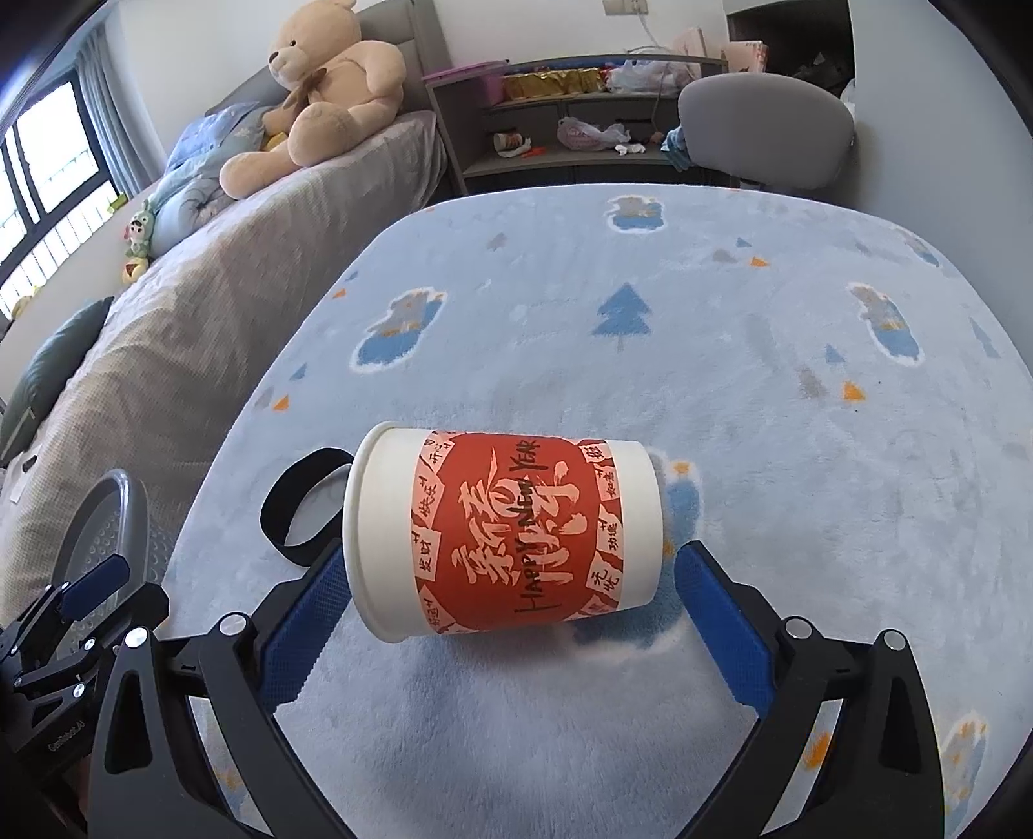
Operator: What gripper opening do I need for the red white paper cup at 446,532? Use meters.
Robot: 0.05 metres
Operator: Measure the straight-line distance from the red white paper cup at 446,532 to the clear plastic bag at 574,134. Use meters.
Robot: 1.19 metres
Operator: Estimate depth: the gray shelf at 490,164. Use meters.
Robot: 0.99 metres
